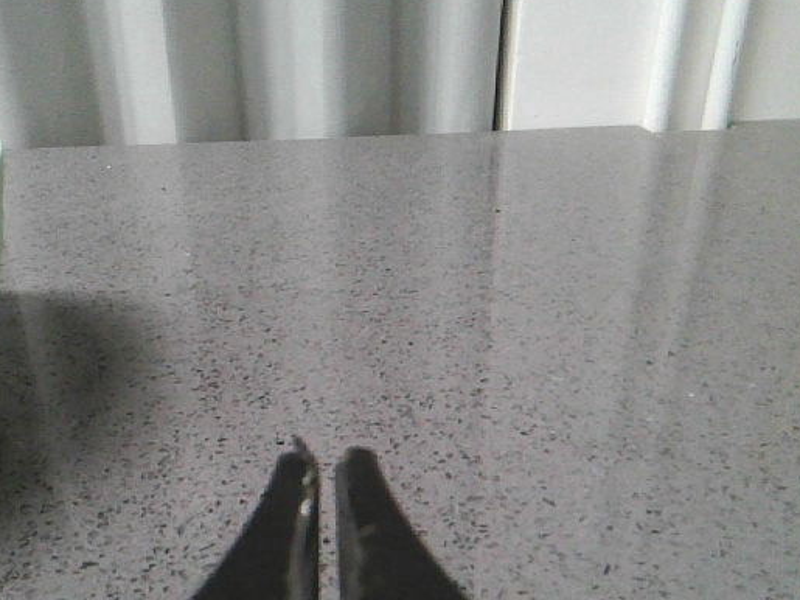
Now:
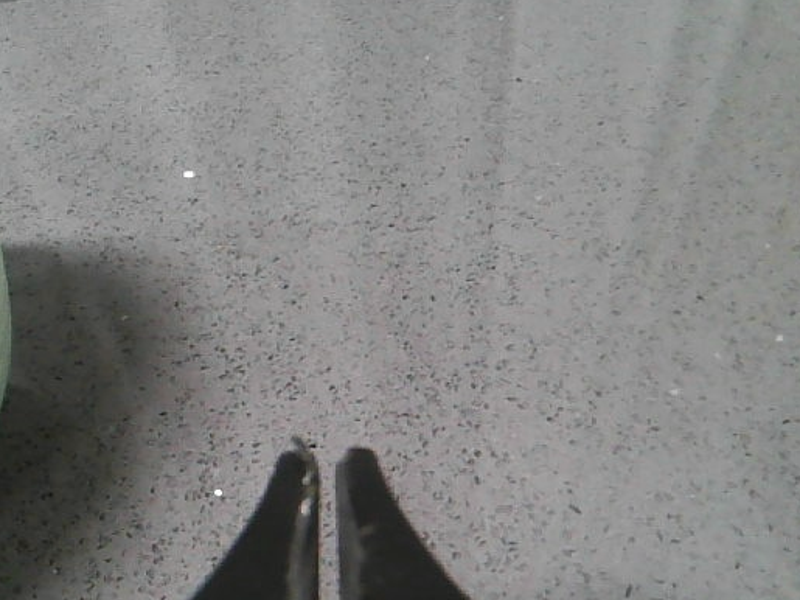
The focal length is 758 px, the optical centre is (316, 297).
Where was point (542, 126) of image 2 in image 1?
[519, 239]
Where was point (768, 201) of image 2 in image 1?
[731, 294]
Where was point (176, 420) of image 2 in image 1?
[142, 418]
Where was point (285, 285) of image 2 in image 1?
[267, 329]
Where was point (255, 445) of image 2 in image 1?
[220, 440]
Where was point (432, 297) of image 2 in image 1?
[410, 343]
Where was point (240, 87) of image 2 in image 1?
[243, 204]
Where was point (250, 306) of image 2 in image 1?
[231, 342]
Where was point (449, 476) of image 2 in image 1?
[419, 471]
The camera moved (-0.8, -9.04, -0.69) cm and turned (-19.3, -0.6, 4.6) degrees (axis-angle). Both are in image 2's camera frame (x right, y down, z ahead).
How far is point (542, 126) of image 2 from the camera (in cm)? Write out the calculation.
Match in image 1: (519, 239)
Lens distortion: small
Without the rotation = (519, 239) rotated by (19.3, 0.6, -4.6) degrees = (530, -55)
Parallax in y = -55 - 126 = -181 px
Pixels from centre = -55 - 297 = -352 px
Depth = (focal length * move down - pixels from centre * move ahead) / parallax = (758 * (-9.04) - (-352) * (-0.69)) / (-181) = (-6852.32 - 242.88) / (-181) = -7095.2 / (-181) = 39.2 cm
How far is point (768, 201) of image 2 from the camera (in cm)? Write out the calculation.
Match in image 1: (731, 294)
Lens distortion: small
Without the rotation = (731, 294) rotated by (19.3, 0.6, -4.6) degrees = (758, -10)
Parallax in y = -10 - 201 = -211 px
Pixels from centre = -10 - 297 = -307 px
Depth = (focal length * move down - pixels from centre * move ahead) / parallax = (758 * (-9.04) - (-307) * (-0.69)) / (-211) = (-6852.32 - 211.83) / (-211) = -7064.15 / (-211) = 33.5 cm
